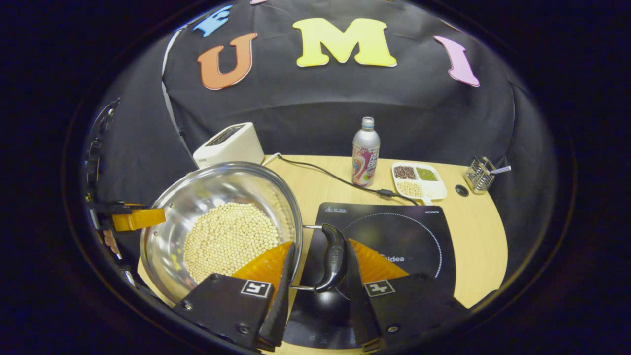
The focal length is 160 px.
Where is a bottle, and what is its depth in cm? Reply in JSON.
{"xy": [366, 152], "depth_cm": 33.7}
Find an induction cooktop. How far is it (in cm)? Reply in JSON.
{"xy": [394, 237], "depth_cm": 23.8}
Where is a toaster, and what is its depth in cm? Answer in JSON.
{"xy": [227, 144], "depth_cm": 35.8}
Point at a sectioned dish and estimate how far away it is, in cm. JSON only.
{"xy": [419, 180], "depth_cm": 39.5}
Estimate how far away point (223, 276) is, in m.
0.06
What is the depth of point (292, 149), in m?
0.67
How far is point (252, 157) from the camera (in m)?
0.47
